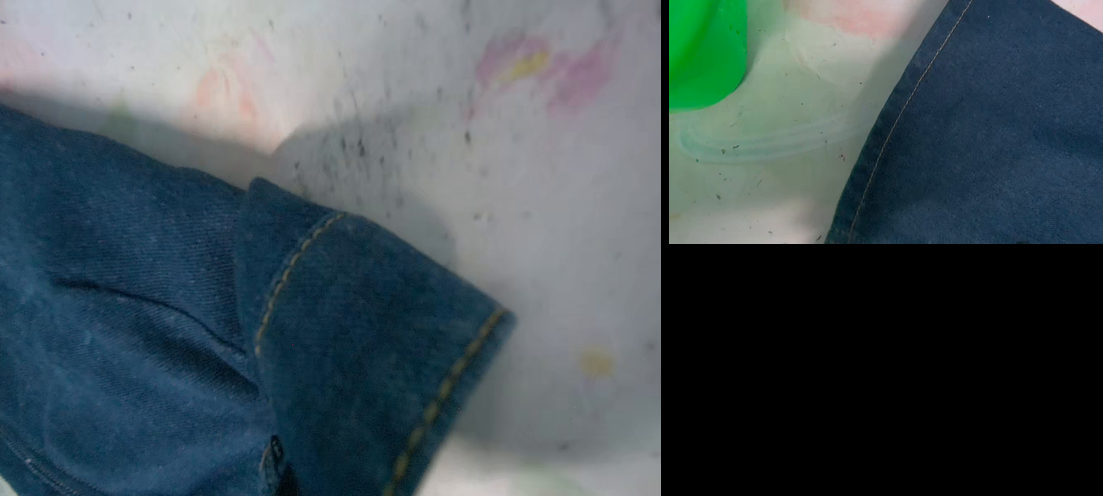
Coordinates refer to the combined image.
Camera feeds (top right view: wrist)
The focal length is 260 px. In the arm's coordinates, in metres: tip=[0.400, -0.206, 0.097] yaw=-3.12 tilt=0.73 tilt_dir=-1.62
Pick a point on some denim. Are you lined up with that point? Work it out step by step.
Denim: pixel (1059, 153)
Spot straight below the gripper: (898, 210)
Offset right in the image ~ 0.104 m
Offset up in the image ~ 0.031 m
Image right, in the arm's axes = (cos(yaw), sin(yaw)) = (cos(-3.12), sin(-3.12)) = (-1.000, -0.022)
Image up, in the arm's axes = (-sin(yaw), cos(yaw)) = (0.022, -1.000)
Move = offset right * image right + offset up * image up = 0.104 * (-1.000, -0.022) + 0.031 * (0.022, -1.000) = (-0.103, -0.033) m
Goal = tip + move = (0.400, -0.206) + (-0.103, -0.033) = (0.297, -0.239) m
Distance to move = sqrt((-0.103)**2 + (-0.033)**2) = 0.108 m
Lined up (within 0.02 m)? 0.108 >= 0.02, so no
